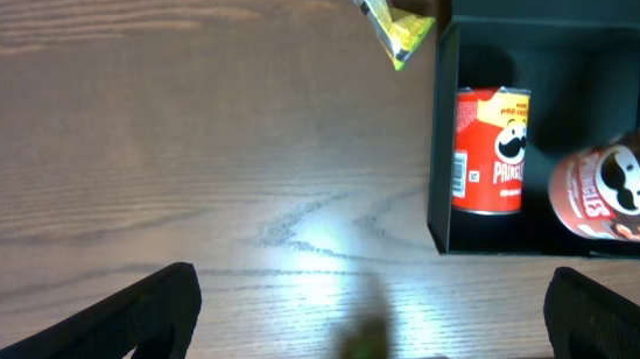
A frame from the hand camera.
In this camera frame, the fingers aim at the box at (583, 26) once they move up.
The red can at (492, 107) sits 234 millimetres from the gripper's fingertips.
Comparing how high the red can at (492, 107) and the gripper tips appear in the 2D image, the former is higher.
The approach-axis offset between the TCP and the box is 222 millimetres.
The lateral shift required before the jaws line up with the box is 159 millimetres right.
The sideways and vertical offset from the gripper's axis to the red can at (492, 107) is 96 millimetres right and 28 millimetres down.
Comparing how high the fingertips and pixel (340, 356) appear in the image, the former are higher.
